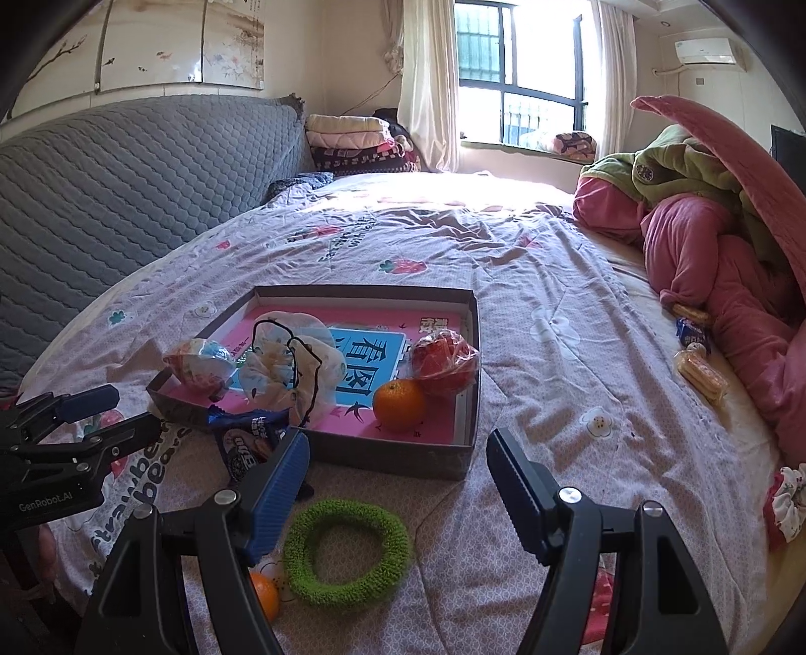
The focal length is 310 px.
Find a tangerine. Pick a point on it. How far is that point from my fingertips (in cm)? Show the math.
Where the fingertips would meet: pixel (402, 438), depth: about 12.9 cm
Tangerine: pixel (398, 401), depth: about 21.2 cm
Forward = object depth - fingertip depth = 21.2 - 12.9 = 8.3 cm
Right of the fingertips: about -0.2 cm
Down from the fingertips: about -0.3 cm
Total distance = sqrt(forward^2 + right^2 + down^2) = sqrt(8.3^2 + (-0.2)^2 + (-0.3)^2) = 8.3 cm
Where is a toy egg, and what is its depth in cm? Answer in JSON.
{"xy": [202, 365], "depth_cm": 24.3}
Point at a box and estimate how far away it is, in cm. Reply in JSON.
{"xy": [348, 437], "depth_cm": 18.7}
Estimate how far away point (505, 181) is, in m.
1.21
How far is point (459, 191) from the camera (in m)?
0.94
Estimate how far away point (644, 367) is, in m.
0.26
